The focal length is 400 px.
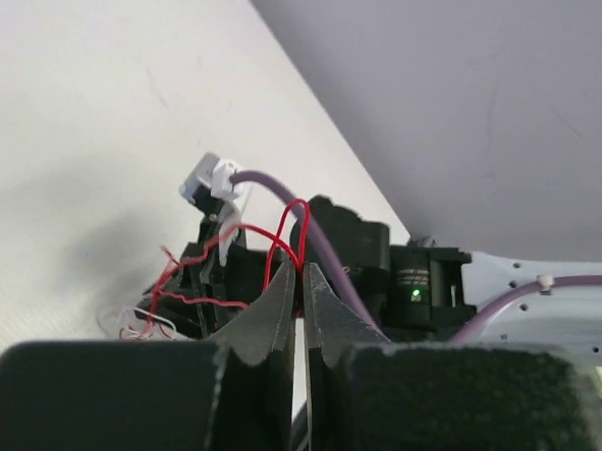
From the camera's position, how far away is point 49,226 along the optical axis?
38.8 cm

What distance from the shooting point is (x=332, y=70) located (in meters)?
0.748

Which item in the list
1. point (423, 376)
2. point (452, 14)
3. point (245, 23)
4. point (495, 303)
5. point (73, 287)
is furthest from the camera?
point (245, 23)

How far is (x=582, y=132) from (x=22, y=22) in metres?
0.746

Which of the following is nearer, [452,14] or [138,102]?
[138,102]

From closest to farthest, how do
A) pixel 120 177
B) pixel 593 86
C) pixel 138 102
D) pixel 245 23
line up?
1. pixel 120 177
2. pixel 138 102
3. pixel 593 86
4. pixel 245 23

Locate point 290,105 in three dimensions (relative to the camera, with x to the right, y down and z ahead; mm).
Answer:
(-19, -203, 678)

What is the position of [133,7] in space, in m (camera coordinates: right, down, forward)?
(-0.227, -0.295, 0.538)

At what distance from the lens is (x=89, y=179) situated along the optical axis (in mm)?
427

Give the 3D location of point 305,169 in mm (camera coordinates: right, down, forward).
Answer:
(5, -90, 648)

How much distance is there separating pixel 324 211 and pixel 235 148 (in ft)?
1.110

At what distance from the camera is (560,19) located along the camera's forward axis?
536mm

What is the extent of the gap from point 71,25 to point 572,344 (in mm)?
598

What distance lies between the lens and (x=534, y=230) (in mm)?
709

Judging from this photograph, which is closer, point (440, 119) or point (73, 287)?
point (73, 287)

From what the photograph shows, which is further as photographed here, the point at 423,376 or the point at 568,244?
the point at 568,244

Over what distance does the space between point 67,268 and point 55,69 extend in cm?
22.7

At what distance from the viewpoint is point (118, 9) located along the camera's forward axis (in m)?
0.521

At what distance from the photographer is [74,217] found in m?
0.406

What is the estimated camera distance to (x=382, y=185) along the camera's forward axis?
820mm

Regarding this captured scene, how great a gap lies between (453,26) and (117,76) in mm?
490

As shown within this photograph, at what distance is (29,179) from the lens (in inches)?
15.35

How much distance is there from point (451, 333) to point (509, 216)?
515 millimetres
